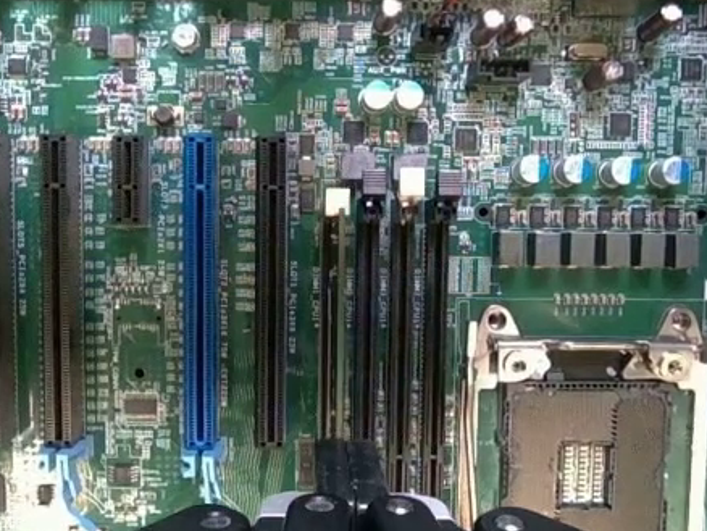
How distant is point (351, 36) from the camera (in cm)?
18.7

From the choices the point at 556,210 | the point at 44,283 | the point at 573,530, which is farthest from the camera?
the point at 556,210

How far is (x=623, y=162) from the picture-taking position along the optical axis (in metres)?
0.189

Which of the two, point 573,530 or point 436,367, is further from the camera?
point 436,367

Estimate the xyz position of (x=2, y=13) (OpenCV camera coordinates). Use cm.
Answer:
(-10.2, -7.3, 17.6)

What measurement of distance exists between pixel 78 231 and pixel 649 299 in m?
0.171

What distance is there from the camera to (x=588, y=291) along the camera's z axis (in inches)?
7.77

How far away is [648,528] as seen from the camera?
201 millimetres

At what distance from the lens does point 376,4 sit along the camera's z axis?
188 millimetres

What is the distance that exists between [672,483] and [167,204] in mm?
176

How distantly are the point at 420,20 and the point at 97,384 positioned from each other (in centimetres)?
14.4

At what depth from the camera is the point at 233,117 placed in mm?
184

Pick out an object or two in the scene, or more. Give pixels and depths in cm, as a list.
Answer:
- glossy motherboard (152, 355): 18.4 cm

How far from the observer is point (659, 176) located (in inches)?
7.58

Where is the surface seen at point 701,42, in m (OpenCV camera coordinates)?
(0.103, -0.066, 0.199)

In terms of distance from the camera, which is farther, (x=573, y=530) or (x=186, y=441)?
(x=186, y=441)

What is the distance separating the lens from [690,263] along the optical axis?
0.632 ft

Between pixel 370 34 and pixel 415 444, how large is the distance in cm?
12.2
